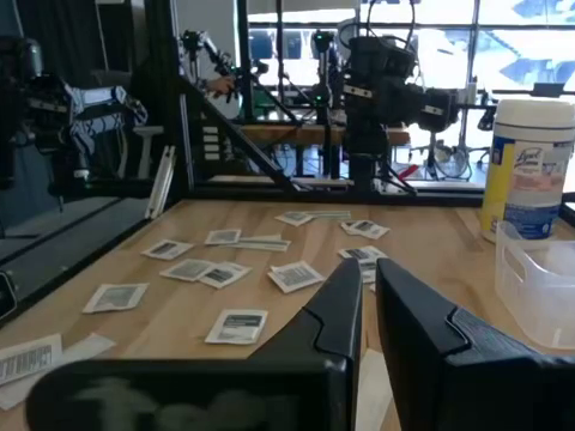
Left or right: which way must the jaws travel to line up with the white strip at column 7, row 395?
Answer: left
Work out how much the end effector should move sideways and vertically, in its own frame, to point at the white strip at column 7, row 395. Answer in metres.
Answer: 0.269 metres to the left, 0.184 metres down
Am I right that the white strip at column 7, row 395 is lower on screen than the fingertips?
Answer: yes
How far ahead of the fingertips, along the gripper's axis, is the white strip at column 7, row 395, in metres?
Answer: 0.135 metres
